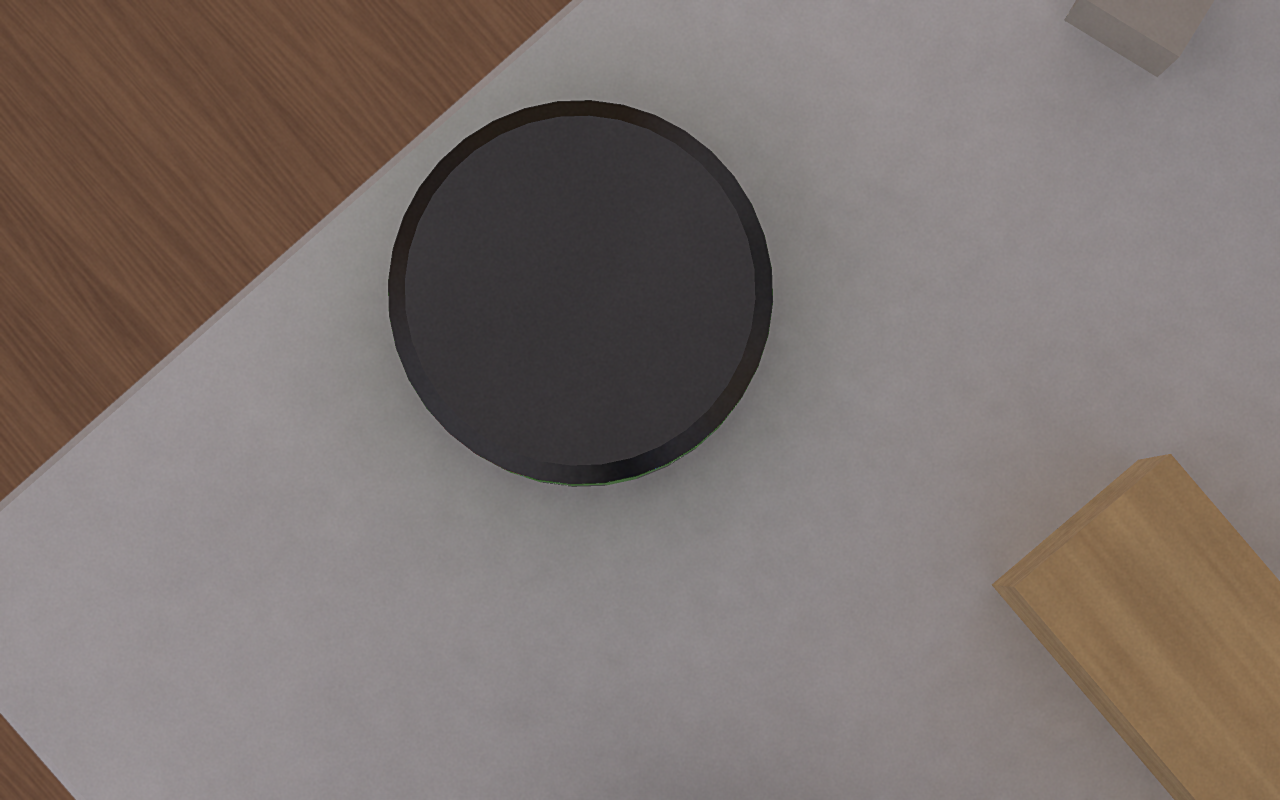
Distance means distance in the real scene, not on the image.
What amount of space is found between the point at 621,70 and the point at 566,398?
8.6 centimetres

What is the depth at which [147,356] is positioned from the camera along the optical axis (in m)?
1.571

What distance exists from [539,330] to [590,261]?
1.9cm

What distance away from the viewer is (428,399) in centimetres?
73.2

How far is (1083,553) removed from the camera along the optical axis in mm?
716

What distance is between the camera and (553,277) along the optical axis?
2.397 feet

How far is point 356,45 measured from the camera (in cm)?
157.8

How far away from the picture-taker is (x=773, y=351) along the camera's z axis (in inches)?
30.12

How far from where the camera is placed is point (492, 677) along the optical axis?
2.499ft

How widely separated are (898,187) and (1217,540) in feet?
0.374

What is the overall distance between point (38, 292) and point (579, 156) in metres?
0.883

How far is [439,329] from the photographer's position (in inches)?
28.75

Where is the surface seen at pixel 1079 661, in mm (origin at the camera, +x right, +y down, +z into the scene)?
(94, 56, 715)

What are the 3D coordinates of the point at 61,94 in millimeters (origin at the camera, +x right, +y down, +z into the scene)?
(-274, -145, 1577)

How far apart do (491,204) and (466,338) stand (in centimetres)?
3.0

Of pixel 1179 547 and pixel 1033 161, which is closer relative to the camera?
pixel 1179 547

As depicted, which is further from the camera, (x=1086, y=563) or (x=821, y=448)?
(x=821, y=448)

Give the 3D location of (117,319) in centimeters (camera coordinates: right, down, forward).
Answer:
(-24.6, -3.8, 157.2)

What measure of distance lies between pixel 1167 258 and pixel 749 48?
108 millimetres

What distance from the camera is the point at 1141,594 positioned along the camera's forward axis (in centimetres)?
71.5
